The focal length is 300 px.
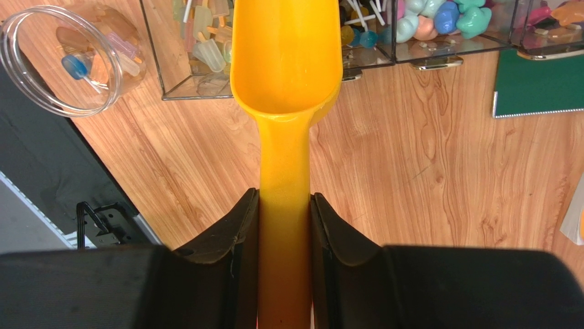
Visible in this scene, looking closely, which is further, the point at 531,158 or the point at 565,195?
the point at 565,195

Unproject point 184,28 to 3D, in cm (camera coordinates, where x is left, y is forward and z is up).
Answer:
(9.2, 26.1, 12.0)

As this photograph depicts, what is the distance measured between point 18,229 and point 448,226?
1.887ft

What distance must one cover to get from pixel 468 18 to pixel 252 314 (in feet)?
0.820

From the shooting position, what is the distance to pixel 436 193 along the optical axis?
1.150 feet

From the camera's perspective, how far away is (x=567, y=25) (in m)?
0.212

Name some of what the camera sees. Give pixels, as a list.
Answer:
- clear round cup [61,58]

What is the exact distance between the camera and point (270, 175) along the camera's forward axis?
0.114 metres

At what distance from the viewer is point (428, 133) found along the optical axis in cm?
31.1

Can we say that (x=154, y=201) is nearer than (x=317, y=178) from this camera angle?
No

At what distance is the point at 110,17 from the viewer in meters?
0.260

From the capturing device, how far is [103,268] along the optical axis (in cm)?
3.3

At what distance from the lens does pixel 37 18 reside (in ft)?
0.870

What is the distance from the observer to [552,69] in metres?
0.261

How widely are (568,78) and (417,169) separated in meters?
0.151

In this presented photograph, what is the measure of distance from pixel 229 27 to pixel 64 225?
348mm

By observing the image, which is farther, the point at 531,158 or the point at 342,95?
the point at 531,158

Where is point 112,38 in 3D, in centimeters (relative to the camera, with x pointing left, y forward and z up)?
(16.0, 26.6, 11.4)
